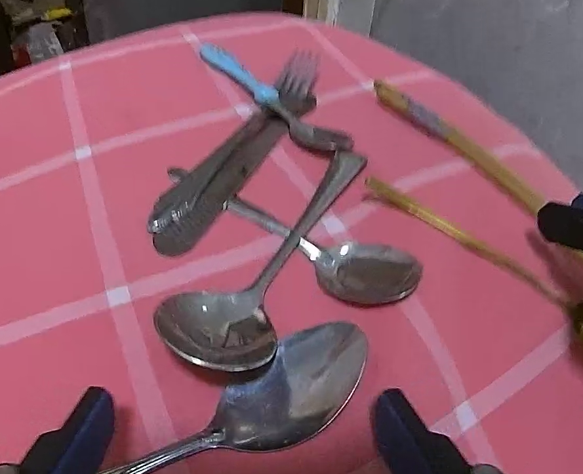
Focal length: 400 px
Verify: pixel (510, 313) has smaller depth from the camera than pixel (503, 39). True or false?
true
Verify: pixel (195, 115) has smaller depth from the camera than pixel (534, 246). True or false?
false
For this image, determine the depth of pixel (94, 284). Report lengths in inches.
~6.0 inches
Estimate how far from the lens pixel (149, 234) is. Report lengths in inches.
~6.9 inches
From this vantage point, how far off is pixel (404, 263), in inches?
~6.3 inches
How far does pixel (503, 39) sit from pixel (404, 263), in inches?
~24.9 inches
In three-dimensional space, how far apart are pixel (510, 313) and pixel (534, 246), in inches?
~1.8 inches
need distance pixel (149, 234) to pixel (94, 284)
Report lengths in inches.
~1.4 inches
